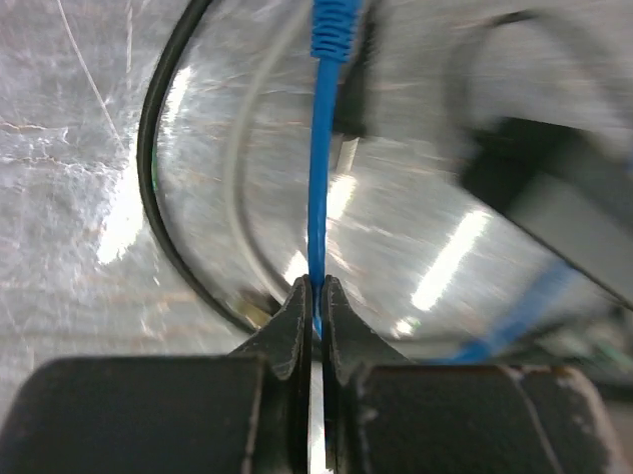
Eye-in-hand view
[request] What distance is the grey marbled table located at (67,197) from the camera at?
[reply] about 16.3 cm
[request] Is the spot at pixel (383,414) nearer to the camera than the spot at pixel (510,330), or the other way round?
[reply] the spot at pixel (383,414)
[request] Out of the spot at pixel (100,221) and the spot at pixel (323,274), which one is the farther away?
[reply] the spot at pixel (100,221)
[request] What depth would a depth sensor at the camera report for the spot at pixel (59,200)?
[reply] about 16.3 cm
